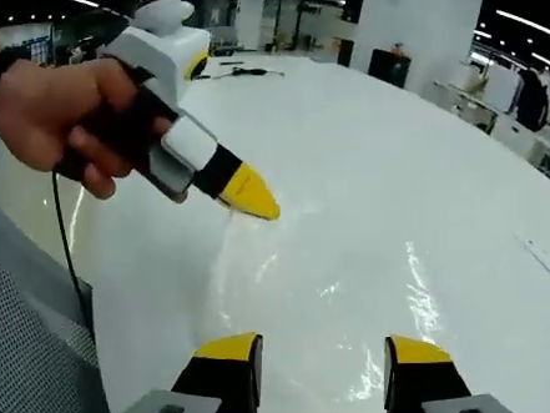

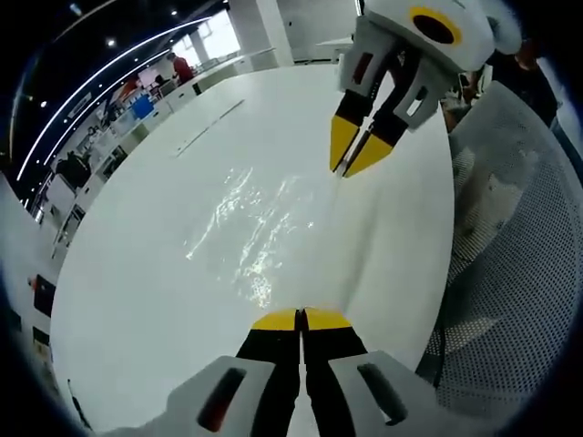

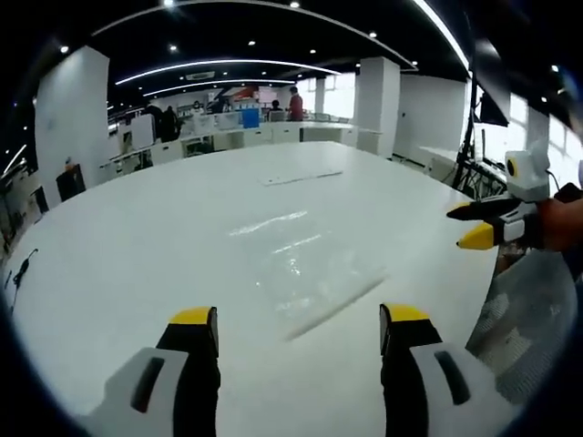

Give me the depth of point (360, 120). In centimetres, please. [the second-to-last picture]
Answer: around 13.1 centimetres
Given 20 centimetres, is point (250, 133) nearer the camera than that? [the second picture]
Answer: no
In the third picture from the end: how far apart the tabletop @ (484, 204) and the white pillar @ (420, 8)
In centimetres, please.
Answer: around 254.2 centimetres
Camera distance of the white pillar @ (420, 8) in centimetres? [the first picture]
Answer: around 172.2 centimetres
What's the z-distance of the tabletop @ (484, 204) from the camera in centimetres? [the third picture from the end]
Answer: around 38.5 centimetres
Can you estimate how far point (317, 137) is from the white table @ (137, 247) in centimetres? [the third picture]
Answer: around 325.6 centimetres
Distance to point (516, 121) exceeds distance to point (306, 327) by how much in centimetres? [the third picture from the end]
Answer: around 121.8 centimetres
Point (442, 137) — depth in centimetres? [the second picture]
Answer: around 26.6 centimetres
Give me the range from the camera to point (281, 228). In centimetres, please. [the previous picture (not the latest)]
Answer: around 23.0 centimetres
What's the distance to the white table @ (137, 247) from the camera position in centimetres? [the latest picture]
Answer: around 29.1 centimetres
